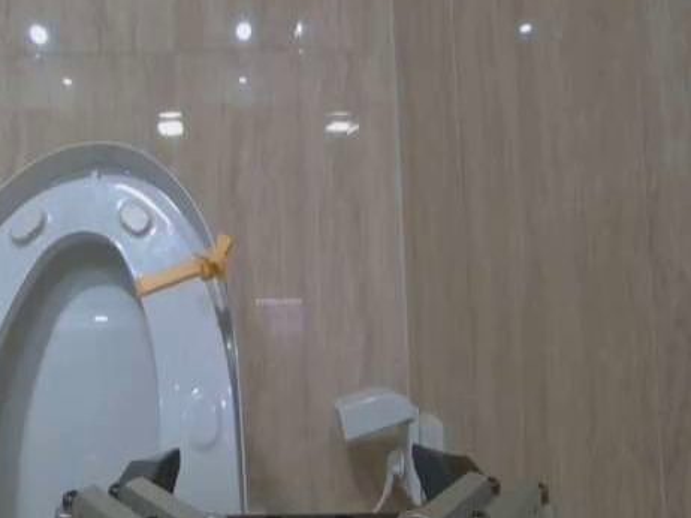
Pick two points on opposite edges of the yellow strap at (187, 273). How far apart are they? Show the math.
Actual span: about 10.2 cm
Edge pixels: (148, 294), (229, 252)
Span in pixels = sqrt((229 - 148)^2 + (294 - 252)^2) = 91 px
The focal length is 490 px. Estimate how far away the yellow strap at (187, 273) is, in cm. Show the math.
Distance = focal length * actual span / span in pixels = 490 * 10.2 / 91 = 54.9 cm
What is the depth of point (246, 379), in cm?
86.2
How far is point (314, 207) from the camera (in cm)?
88.3
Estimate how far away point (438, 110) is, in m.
0.70
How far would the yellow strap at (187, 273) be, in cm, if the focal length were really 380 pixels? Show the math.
Distance = focal length * actual span / span in pixels = 380 * 10.2 / 91 = 42.6 cm
